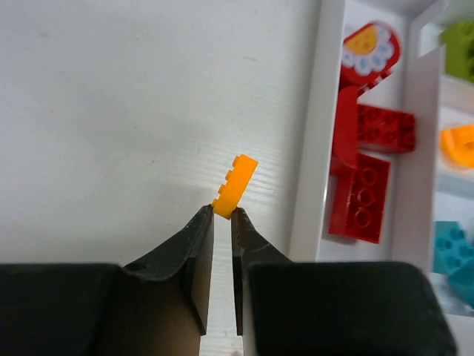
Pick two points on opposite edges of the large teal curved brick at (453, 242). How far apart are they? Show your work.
Actual size: about 4.0 cm
Opposite edges: (452, 273), (454, 222)
Size in the image = sqrt((454 - 452)^2 + (273 - 222)^2) = 51 px
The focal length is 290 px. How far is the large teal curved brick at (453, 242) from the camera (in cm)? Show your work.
Depth = focal length * actual size / size in the image = 290 * 4.0 / 51 = 22.7 cm
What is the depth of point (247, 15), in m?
0.237
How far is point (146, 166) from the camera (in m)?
0.204
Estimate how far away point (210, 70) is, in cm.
22.4
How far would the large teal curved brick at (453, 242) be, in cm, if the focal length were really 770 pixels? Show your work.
Depth = focal length * actual size / size in the image = 770 * 4.0 / 51 = 60.4 cm
